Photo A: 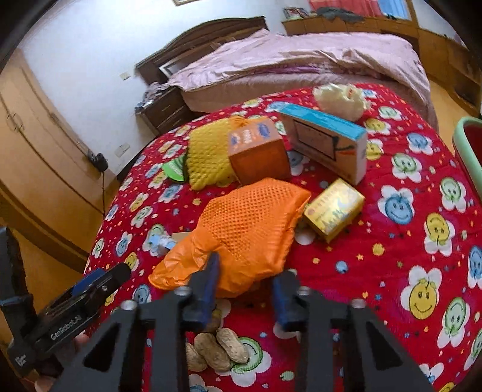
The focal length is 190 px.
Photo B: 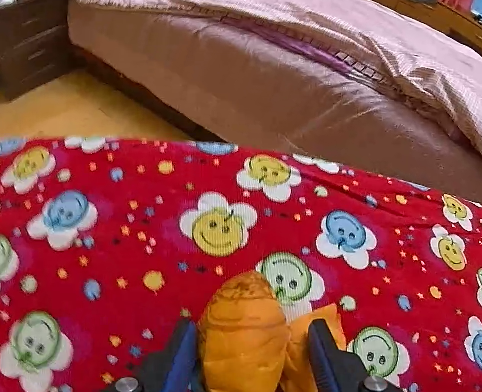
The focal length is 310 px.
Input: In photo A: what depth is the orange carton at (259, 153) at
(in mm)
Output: The camera is 148 mm from the orange carton at (259, 153).
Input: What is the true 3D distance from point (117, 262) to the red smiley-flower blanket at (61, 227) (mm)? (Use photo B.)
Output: Approximately 42 mm.
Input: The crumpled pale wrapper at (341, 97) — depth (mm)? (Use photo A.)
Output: Looks like 160 mm.
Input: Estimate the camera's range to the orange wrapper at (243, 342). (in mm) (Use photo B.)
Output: I'd estimate 98 mm.
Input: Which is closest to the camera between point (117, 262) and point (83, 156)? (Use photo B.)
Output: Point (117, 262) is closest.
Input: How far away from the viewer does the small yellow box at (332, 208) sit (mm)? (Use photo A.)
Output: The small yellow box at (332, 208) sits about 117 mm away.
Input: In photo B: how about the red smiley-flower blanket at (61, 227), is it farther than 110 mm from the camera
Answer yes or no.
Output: yes
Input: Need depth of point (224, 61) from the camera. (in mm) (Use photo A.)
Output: About 1240 mm from the camera.
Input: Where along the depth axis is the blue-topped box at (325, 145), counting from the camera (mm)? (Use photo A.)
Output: Depth: 137 mm.
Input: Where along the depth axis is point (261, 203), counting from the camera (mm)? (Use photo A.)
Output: Approximately 131 mm.
